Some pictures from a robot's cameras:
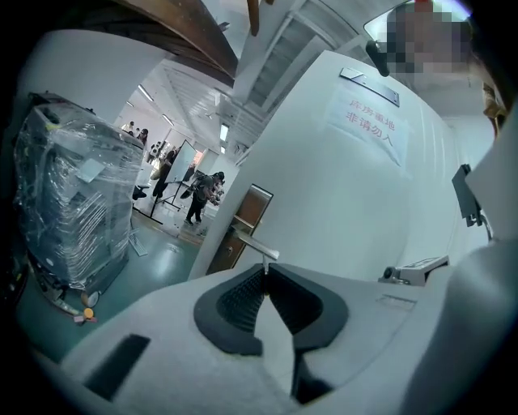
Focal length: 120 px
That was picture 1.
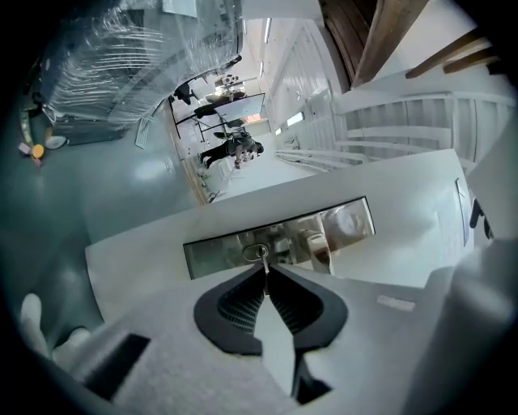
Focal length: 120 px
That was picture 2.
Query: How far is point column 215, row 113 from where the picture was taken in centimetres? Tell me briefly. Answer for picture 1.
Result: 227.6 cm, roughly.
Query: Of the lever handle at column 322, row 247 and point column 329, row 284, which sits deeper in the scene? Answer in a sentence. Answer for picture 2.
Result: The lever handle at column 322, row 247 is farther.
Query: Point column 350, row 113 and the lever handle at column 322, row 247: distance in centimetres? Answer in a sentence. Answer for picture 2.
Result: The distance is about 193.3 cm.
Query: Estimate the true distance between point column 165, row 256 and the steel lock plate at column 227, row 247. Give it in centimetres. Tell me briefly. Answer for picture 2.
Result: 12.2 cm
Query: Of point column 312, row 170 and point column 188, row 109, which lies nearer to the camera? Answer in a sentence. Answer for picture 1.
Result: Point column 312, row 170 sits closer.
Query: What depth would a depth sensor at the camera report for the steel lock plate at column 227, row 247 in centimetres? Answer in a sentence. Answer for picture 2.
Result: The camera is 16.8 cm from the steel lock plate at column 227, row 247.
